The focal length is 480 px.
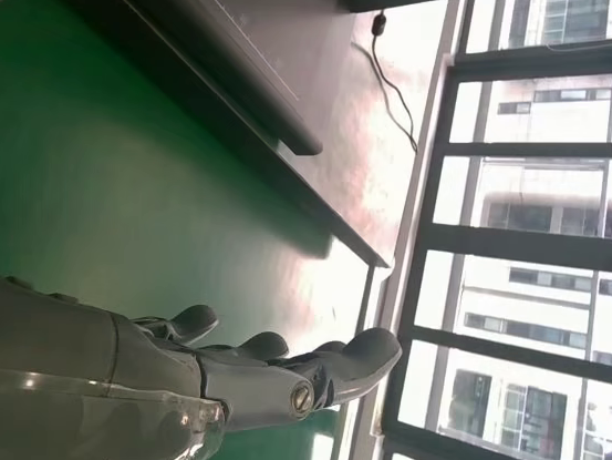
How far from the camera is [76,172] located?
0.985 feet

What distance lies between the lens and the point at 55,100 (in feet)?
0.919

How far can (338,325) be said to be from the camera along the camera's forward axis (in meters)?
0.691

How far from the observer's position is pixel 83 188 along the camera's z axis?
0.306 metres

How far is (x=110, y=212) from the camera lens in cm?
32.8

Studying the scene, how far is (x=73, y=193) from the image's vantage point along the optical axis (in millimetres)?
300
